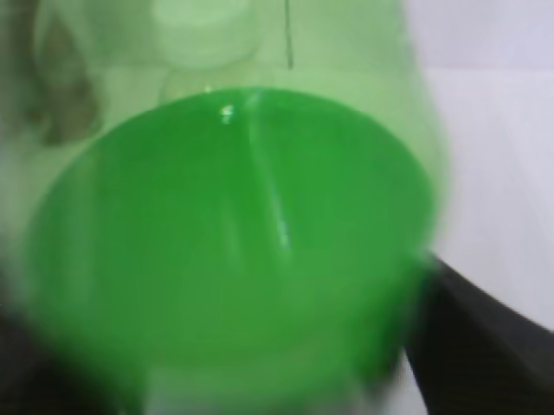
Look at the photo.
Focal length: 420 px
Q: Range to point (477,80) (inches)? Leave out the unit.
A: 13.1
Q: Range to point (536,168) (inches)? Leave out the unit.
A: 9.9
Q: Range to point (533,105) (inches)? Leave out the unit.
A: 11.8
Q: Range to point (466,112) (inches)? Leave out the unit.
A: 11.9
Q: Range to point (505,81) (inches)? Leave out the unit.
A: 12.9
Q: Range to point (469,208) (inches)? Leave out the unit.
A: 9.2
